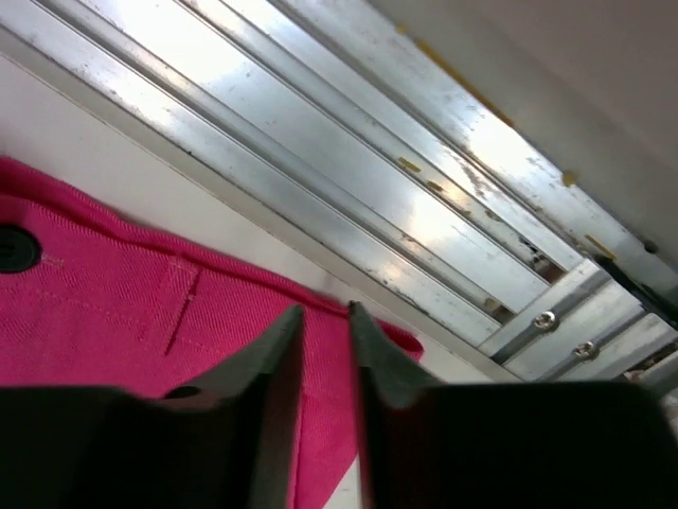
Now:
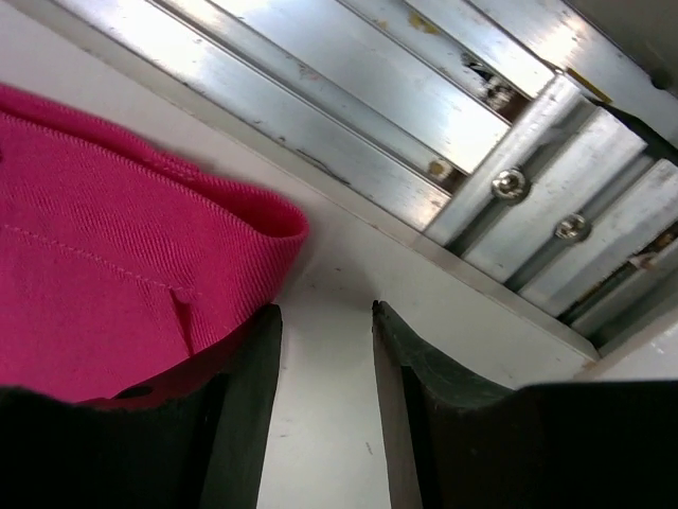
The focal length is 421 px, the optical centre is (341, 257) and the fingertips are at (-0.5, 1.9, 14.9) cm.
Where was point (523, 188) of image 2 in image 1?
[554, 323]
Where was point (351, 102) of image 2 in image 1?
[435, 258]
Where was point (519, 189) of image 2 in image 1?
[551, 324]
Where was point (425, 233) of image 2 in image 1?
[478, 348]
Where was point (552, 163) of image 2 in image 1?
[575, 310]
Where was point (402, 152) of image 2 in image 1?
[469, 295]
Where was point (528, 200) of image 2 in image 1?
[556, 332]
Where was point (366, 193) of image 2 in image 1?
[439, 320]
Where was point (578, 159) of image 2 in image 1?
[594, 309]
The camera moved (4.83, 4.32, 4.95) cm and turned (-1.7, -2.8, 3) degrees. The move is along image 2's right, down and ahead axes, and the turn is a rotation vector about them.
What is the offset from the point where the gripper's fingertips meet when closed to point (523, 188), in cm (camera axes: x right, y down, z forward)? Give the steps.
Same point in image 1: (554, 323)
Lens distortion: small
Without the rotation = (554, 323) rotated by (1.7, 2.8, -3) degrees = (583, 300)
Disparity in y = 300 - 188 = 112 px
Pixels from centre = 300 - 257 = 43 px
Depth = (focal length * move down - pixels from centre * move ahead) / disparity = (421 * 4.32 - 43 * 4.95) / 112 = (1818.72 - 212.85) / 112 = 1605.87 / 112 = 14.3 cm
Right of the camera = (x - centre x) * depth / focal length = (523 - 341) * 14.3 / 421 = 6.2 cm
Down from the camera = (y - centre y) * depth / focal length = (188 - 257) * 14.3 / 421 = -2.3 cm
From the fingertips = (right, down, depth) - fingertips = (6.2, -2.3, 14.3) - (-0.5, 1.9, 14.9) = (6.7, -4.2, -0.6) cm
Between the fingers? no
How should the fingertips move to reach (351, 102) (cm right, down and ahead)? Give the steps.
Same point in image 1: (435, 258)
Lens distortion: small
Without the rotation = (435, 258) rotated by (1.7, 2.8, -3) degrees = (456, 240)
Disparity in y = 240 - 102 = 138 px
Pixels from centre = 240 - 257 = -17 px
Depth = (focal length * move down - pixels from centre * move ahead) / disparity = (421 * 4.32 - (-17) * 4.95) / 138 = (1818.72 - (-84.15)) / 138 = 1902.87 / 138 = 13.8 cm
Right of the camera = (x - centre x) * depth / focal length = (351 - 341) * 13.8 / 421 = 0.3 cm
Down from the camera = (y - centre y) * depth / focal length = (102 - 257) * 13.8 / 421 = -5.1 cm
From the fingertips = (right, down, depth) - fingertips = (0.3, -5.1, 13.8) - (-0.5, 1.9, 14.9) = (0.8, -7.0, -1.1) cm
Between the fingers? no
